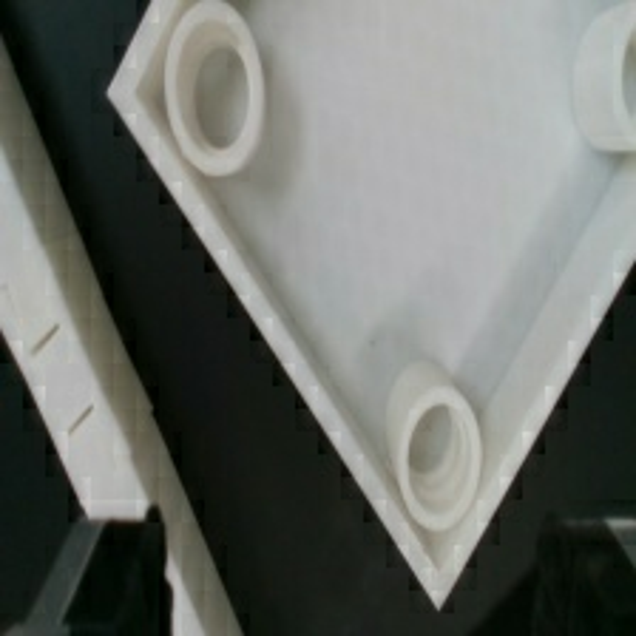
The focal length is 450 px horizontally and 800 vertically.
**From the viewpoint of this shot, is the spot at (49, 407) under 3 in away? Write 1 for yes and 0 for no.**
0

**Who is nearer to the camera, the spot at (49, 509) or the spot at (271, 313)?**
the spot at (271, 313)

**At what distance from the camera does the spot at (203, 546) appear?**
7.7 in

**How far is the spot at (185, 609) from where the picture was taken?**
6.8 in

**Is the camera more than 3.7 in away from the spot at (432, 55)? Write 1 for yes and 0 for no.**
1

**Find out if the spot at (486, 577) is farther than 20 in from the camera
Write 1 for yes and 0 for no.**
0

